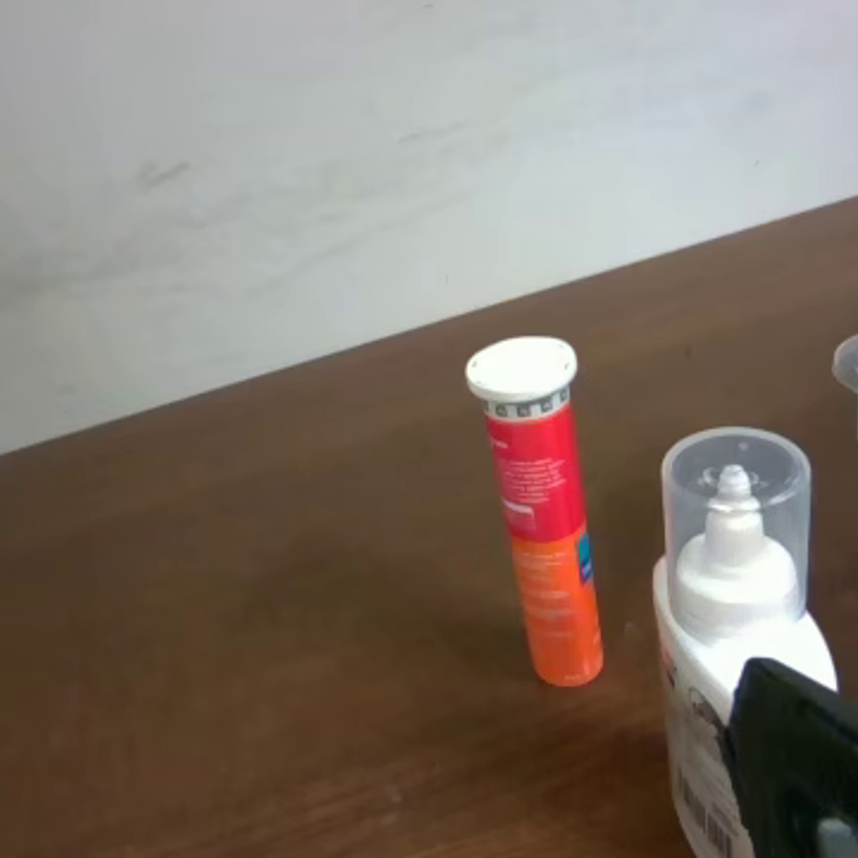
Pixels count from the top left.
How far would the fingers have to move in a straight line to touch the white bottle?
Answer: Close to 4.8 in.
